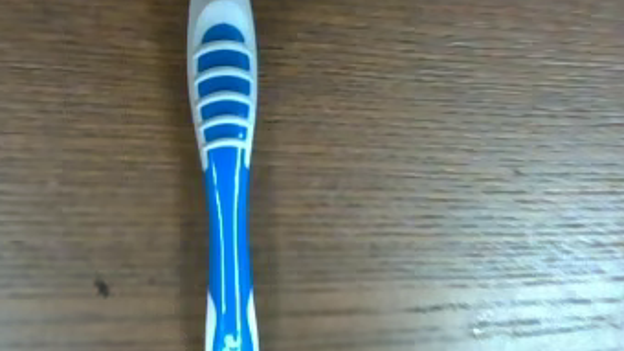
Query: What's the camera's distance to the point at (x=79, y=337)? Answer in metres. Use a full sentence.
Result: Measured from the camera, the point at (x=79, y=337) is 0.145 metres away.
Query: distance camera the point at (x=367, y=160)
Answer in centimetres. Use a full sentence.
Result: The point at (x=367, y=160) has a depth from the camera of 13.8 centimetres.
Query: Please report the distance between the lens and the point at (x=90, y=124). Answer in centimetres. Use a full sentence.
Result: The camera is separated from the point at (x=90, y=124) by 12.4 centimetres.
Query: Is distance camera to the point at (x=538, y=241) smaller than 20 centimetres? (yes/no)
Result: Yes
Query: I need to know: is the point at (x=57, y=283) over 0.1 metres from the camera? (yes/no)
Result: Yes
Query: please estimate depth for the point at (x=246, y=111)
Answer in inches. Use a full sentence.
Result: Seen from the camera, the point at (x=246, y=111) lies at a depth of 4.5 inches.
